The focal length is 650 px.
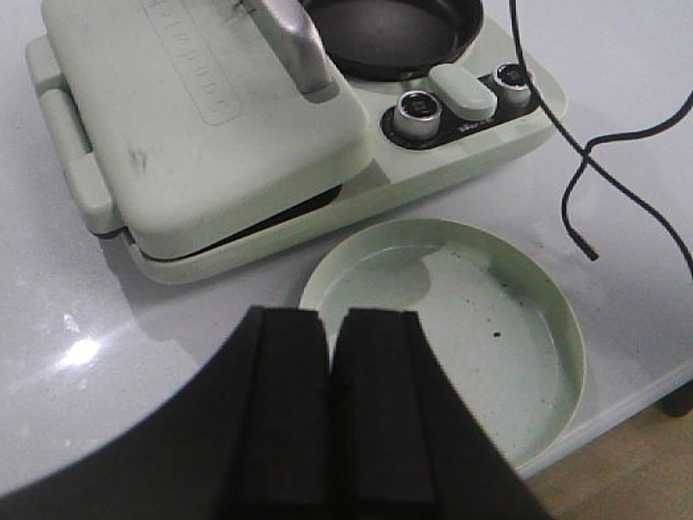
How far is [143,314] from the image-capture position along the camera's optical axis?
443mm

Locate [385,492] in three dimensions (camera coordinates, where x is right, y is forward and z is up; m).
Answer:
(0.004, 0.074, -0.026)

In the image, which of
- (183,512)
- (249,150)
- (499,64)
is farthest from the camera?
(499,64)

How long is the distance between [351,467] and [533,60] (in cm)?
51.2

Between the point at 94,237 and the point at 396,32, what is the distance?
0.984 feet

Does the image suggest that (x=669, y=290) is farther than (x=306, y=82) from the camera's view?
Yes

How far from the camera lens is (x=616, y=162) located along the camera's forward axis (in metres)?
0.548

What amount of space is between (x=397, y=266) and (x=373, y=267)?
0.057 ft

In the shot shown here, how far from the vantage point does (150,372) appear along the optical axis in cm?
42.1

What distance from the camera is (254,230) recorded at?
1.358ft

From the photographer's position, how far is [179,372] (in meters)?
0.421

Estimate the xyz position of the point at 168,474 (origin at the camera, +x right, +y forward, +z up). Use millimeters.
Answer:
(-19, 71, -23)

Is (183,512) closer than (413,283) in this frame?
Yes

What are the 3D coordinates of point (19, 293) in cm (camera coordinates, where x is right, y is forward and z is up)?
(-22.4, 44.6, -2.2)

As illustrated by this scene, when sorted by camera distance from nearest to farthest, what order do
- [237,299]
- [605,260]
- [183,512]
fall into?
1. [183,512]
2. [237,299]
3. [605,260]

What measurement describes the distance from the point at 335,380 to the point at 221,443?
0.098ft

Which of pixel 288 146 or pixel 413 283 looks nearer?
pixel 288 146

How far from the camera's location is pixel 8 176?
502 millimetres

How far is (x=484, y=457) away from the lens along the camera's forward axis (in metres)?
0.081

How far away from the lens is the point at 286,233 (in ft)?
1.400

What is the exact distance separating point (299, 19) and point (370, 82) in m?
0.121

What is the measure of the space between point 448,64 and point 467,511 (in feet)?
1.565

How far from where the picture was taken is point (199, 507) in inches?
2.59
